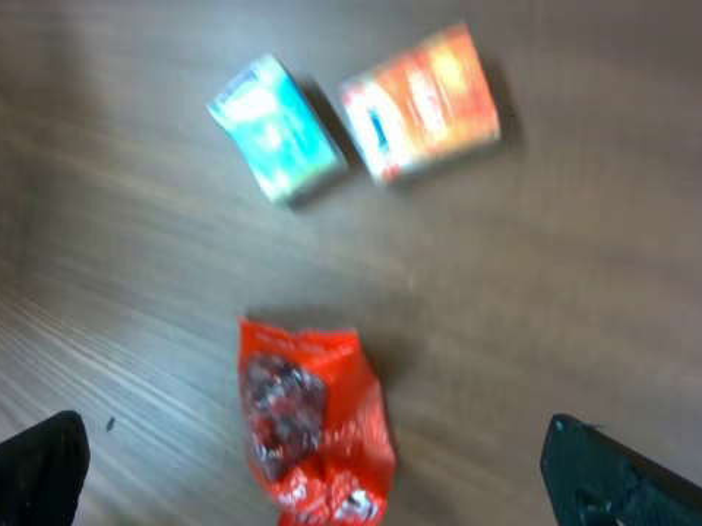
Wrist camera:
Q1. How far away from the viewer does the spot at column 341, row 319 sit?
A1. Depth: 30cm.

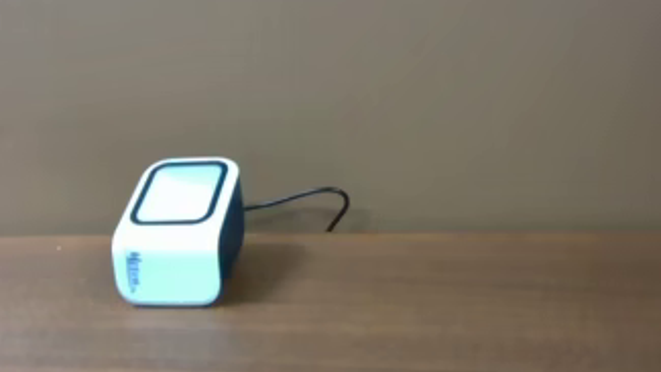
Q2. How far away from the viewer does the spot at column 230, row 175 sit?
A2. Depth: 57cm.

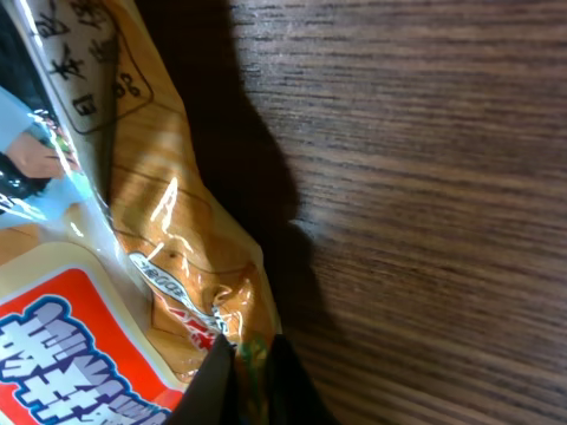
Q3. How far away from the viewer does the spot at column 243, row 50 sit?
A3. Depth: 7cm.

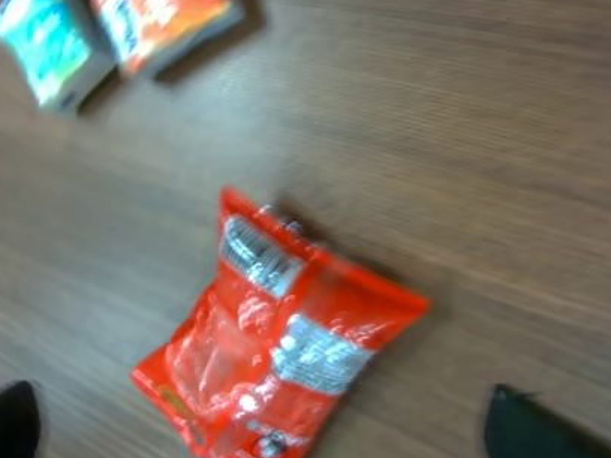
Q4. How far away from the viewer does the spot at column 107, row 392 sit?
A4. Depth: 32cm.

